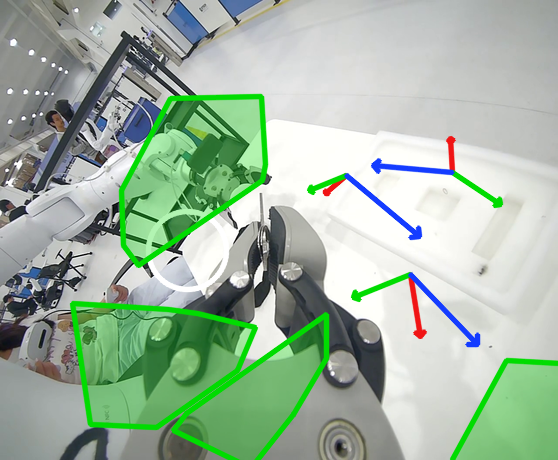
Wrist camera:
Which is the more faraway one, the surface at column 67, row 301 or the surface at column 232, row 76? the surface at column 67, row 301
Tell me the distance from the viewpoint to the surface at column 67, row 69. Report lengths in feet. ~14 feet
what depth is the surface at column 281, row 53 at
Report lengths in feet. ~7 feet
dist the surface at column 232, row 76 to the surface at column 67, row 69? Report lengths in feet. ~15 feet
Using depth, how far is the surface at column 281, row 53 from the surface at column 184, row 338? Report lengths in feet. ~9 feet
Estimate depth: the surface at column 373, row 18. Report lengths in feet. ~5 feet
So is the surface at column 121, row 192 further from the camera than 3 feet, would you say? no
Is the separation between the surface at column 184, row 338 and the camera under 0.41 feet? yes
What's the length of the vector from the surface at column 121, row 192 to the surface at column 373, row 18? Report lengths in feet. ~7 feet
